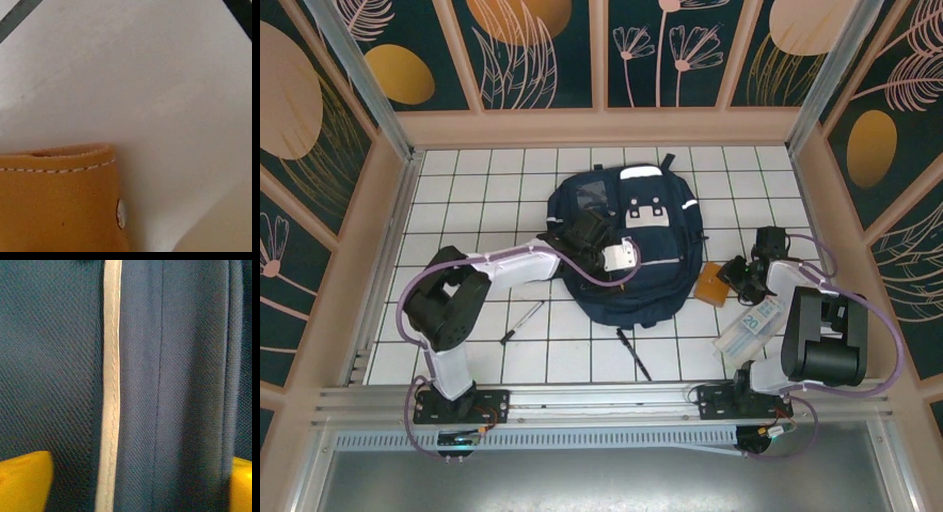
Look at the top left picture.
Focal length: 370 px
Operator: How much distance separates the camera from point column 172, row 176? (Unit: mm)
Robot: ~83 mm.
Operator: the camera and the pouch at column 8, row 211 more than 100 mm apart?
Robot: No.
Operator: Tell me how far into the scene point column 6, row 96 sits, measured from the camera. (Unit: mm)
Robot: ~92 mm.
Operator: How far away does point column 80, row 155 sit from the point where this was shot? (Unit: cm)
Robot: ~7.7 cm.
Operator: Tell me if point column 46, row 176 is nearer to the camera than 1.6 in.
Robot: No.
